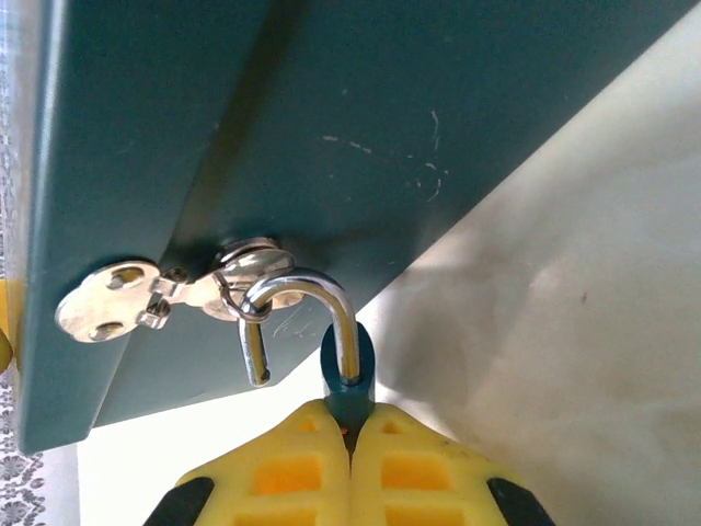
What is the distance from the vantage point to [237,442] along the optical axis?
0.599 feet

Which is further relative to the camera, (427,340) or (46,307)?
(427,340)

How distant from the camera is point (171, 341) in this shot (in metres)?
0.098

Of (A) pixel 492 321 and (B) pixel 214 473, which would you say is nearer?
(B) pixel 214 473

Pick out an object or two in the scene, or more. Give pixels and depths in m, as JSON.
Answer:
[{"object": "teal padlock", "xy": [347, 377], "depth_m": 0.084}]

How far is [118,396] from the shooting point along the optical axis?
115 mm

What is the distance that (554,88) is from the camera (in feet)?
0.217

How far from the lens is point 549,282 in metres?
0.078

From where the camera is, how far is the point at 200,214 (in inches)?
2.45

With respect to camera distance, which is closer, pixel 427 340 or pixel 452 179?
pixel 452 179

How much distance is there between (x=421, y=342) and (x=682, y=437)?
0.169 ft

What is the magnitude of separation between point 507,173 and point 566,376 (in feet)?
0.128

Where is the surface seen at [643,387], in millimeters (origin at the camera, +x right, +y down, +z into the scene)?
(46, 19, 67)

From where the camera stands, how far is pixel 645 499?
0.067 meters

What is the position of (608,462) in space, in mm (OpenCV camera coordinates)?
(43, 33, 71)

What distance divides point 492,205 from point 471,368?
0.034 metres

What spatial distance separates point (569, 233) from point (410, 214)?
2.8 cm

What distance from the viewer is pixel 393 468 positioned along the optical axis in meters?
0.071
